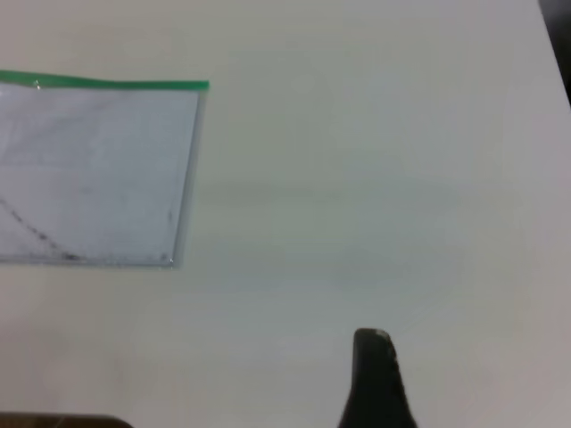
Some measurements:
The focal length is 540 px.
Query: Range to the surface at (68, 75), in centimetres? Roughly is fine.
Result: Along the camera's viewing axis, the surface at (68, 75) is 64 cm out.
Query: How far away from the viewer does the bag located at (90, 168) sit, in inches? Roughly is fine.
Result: Measured from the camera, the bag located at (90, 168) is 23 in away.
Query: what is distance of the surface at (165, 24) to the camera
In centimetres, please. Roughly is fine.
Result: Measured from the camera, the surface at (165, 24) is 68 cm away.
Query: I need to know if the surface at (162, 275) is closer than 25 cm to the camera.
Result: no
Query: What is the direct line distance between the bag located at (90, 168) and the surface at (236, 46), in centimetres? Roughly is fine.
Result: The bag located at (90, 168) and the surface at (236, 46) sit about 23 cm from each other.
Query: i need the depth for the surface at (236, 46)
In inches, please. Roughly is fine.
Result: The z-distance from the camera to the surface at (236, 46) is 26 in.
